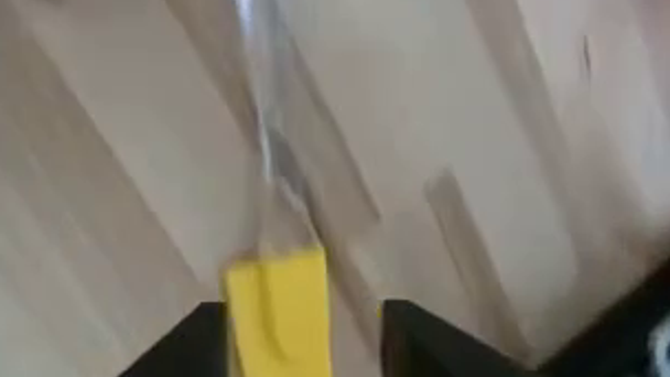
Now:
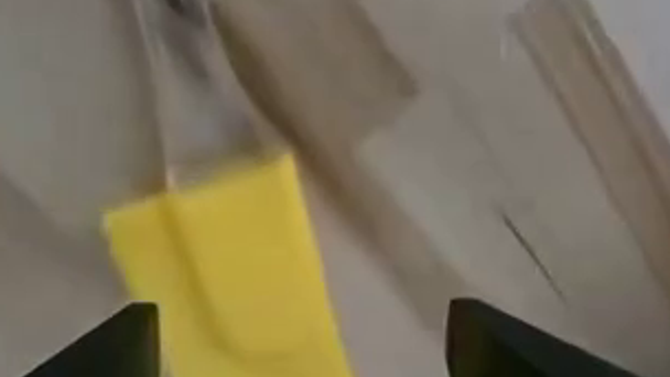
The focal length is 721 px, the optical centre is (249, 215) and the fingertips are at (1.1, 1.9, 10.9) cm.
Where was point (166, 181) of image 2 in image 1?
[258, 257]
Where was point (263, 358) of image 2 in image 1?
[293, 361]
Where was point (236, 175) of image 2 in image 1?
[296, 256]
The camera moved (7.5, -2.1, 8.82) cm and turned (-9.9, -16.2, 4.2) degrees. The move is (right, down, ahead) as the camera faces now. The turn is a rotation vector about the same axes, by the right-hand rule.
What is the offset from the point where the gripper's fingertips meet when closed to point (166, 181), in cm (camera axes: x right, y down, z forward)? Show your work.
In image 1: (258, 257)
Lens distortion: small
Corrected for the turn = (258, 257) rotated by (9.9, 16.2, -4.2) degrees = (468, 122)
Parallax in x = 468 - 166 = 302 px
Pixels from centre = 468 - 249 = 219 px
Depth = (focal length * move right - pixels from centre * move ahead) / parallax = (721 * 7.5 - 219 * 8.82) / 302 = (5407.5 - 1931.58) / 302 = 3475.92 / 302 = 11.5 cm
Right of the camera = (x - centre x) * depth / focal length = (166 - 249) * 11.5 / 721 = -1.3 cm
Down from the camera = (y - centre y) * depth / focal length = (181 - 215) * 11.5 / 721 = -0.5 cm
Offset = (right, down, depth) - fingertips = (-1.3, -0.5, 11.5) - (1.1, 1.9, 10.9) = (-2.4, -2.4, 0.6) cm
Between the fingers? no
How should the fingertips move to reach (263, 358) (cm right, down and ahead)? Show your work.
In image 1: (293, 361)
Lens distortion: small
Corrected for the turn = (293, 361) rotated by (9.9, 16.2, -4.2) degrees = (511, 227)
Parallax in x = 511 - 263 = 248 px
Pixels from centre = 511 - 249 = 262 px
Depth = (focal length * move right - pixels from centre * move ahead) / parallax = (721 * 7.5 - 262 * 8.82) / 248 = (5407.5 - 2310.84) / 248 = 3096.66 / 248 = 12.5 cm
Right of the camera = (x - centre x) * depth / focal length = (263 - 249) * 12.5 / 721 = 0.2 cm
Down from the camera = (y - centre y) * depth / focal length = (358 - 215) * 12.5 / 721 = 2.5 cm
Offset = (right, down, depth) - fingertips = (0.2, 2.5, 12.5) - (1.1, 1.9, 10.9) = (-0.9, 0.6, 1.6) cm
Between the fingers? maybe
